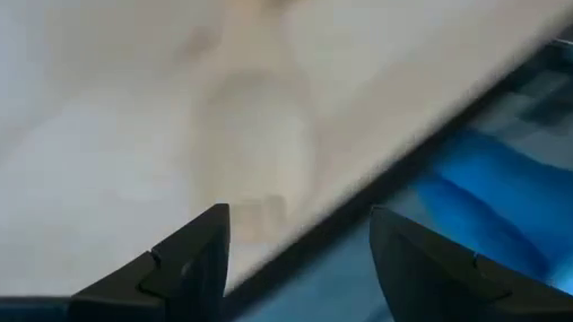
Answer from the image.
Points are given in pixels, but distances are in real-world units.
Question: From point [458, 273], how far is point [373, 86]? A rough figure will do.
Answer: Approximately 0.15m.

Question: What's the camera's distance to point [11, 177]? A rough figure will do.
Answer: Approximately 0.16m.

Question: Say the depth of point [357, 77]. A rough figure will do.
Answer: Approximately 0.20m.

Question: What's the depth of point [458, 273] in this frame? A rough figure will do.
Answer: Approximately 0.07m.

